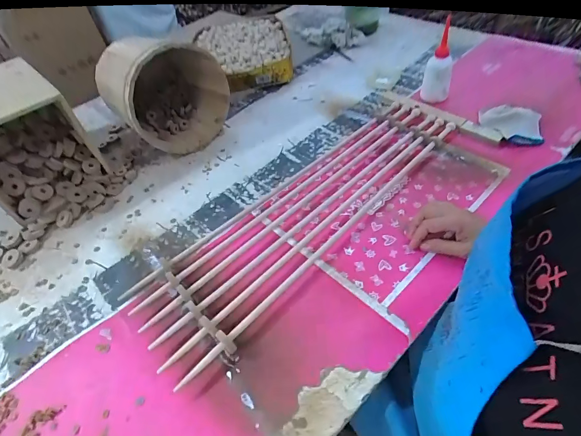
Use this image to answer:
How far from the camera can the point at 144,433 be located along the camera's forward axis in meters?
0.41

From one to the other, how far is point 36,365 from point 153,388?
0.19m

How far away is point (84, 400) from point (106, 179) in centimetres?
44.8

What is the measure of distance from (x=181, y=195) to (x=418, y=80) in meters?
0.65

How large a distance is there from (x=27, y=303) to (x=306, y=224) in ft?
1.58

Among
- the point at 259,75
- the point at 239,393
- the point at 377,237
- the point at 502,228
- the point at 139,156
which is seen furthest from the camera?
the point at 259,75

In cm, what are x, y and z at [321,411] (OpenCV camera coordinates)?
(3.7, 23.3, 40.5)

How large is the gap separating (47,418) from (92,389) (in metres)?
0.06

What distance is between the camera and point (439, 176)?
63.9cm

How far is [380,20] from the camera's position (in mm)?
1031

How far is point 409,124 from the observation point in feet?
2.37

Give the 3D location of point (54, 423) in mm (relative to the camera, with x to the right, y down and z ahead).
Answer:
(-301, 263, 429)

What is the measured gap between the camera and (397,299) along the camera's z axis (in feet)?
1.61

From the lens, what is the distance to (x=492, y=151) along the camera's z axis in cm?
65.6

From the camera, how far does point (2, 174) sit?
662 mm

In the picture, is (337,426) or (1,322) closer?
(337,426)

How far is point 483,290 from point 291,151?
516mm

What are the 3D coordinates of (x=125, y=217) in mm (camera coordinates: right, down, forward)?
(-328, 0, 669)

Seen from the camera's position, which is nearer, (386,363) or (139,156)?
(386,363)

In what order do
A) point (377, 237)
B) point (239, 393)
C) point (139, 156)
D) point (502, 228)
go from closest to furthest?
point (502, 228), point (239, 393), point (377, 237), point (139, 156)

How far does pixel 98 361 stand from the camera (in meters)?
0.48

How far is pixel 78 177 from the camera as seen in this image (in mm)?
716

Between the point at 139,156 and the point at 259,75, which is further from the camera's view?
the point at 259,75
